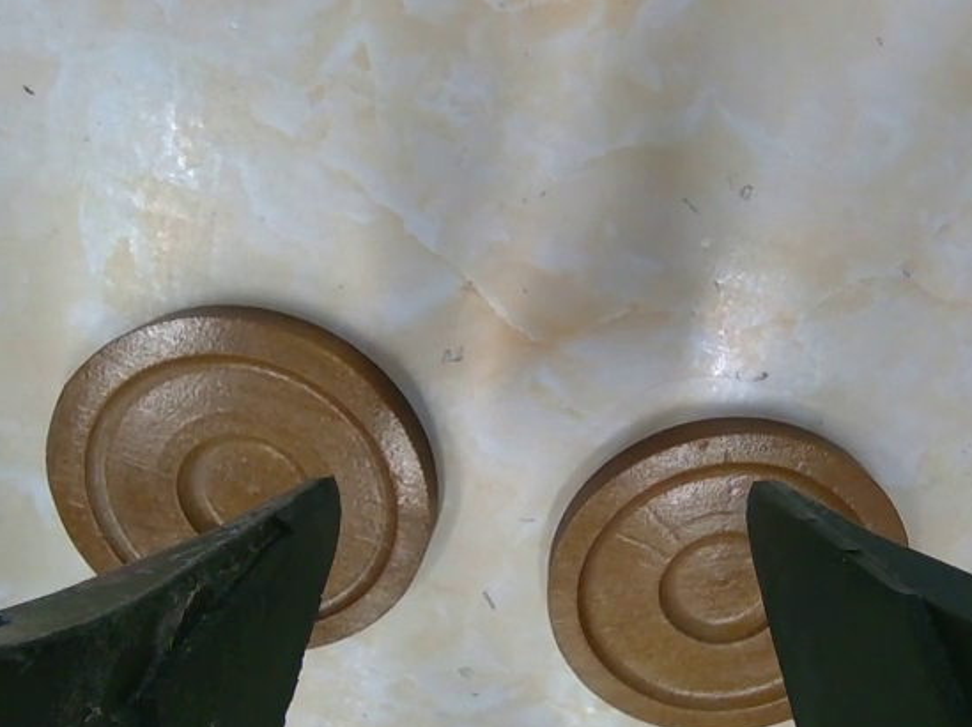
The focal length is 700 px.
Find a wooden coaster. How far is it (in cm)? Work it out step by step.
Pixel: (211, 409)
Edges: (60, 398), (432, 525)
Size in pixels = √((432 - 60)² + (525 - 398)²) = 393 px
True size ≈ 10.8 cm
Depth = focal length · true size / size in pixels = 700 · 10.8 / 393 = 19.2 cm
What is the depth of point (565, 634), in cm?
21.6
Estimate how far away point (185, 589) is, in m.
0.09
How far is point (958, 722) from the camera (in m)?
0.07
